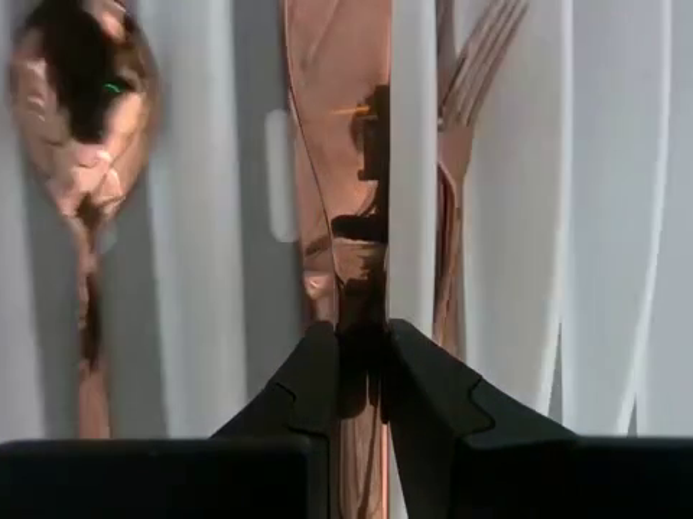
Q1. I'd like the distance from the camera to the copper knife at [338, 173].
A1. About 0.096 meters

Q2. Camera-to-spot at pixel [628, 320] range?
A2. About 0.214 meters

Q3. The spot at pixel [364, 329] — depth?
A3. About 0.098 meters

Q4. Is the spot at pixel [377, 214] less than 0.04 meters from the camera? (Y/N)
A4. N

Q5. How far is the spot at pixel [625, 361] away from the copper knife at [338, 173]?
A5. About 0.187 meters

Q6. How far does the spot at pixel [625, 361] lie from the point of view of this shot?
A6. About 0.218 meters

